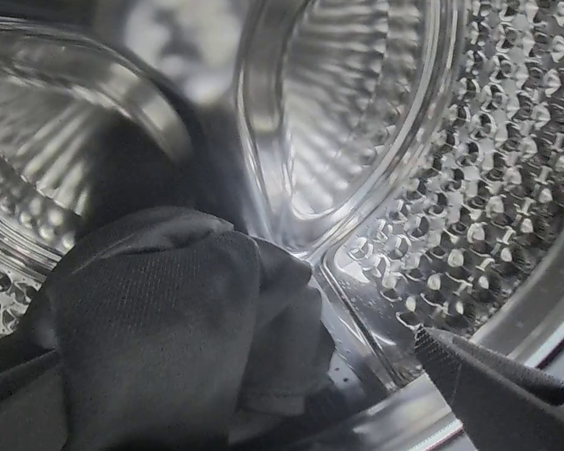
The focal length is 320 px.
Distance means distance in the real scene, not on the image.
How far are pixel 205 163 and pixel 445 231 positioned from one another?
209 mm

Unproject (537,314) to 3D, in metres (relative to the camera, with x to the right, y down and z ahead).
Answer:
(0.113, 0.043, 0.120)

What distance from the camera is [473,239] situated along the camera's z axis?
0.236 metres

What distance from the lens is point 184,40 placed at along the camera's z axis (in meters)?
0.181

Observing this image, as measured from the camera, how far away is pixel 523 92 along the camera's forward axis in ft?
0.650

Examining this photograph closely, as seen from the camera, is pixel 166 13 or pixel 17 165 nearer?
pixel 166 13

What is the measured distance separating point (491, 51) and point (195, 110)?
0.823ft

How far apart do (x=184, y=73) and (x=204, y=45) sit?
0.024 meters

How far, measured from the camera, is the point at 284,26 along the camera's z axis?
0.653ft

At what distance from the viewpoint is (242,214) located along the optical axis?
11.31 inches

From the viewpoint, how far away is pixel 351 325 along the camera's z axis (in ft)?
0.881

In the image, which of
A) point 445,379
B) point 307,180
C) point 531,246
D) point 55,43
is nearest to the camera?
point 445,379

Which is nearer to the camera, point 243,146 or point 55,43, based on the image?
point 55,43

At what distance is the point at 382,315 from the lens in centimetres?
26.8

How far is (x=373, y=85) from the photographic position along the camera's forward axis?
0.918 ft

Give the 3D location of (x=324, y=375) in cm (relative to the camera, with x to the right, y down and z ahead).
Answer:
(2.8, 9.7, 20.0)

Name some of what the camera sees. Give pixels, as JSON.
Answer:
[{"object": "dark garment", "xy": [174, 368]}]

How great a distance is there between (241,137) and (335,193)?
134mm
